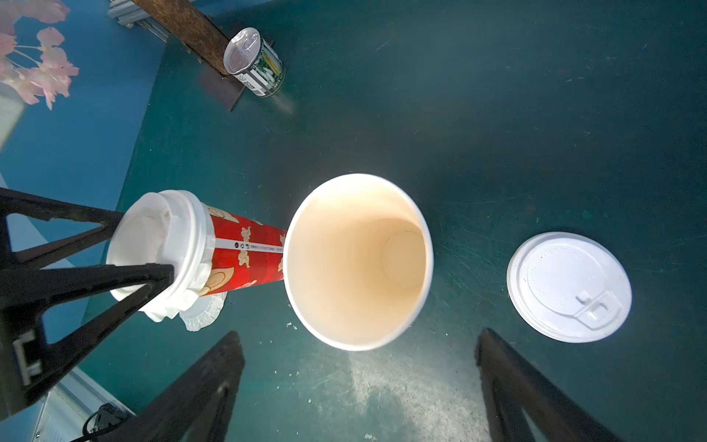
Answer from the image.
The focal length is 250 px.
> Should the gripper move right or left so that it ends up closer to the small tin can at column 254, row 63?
Left
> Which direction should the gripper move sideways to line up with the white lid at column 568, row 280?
Right
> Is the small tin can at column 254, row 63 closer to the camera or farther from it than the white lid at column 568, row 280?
Farther
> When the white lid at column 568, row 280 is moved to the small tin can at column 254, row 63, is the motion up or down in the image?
Up
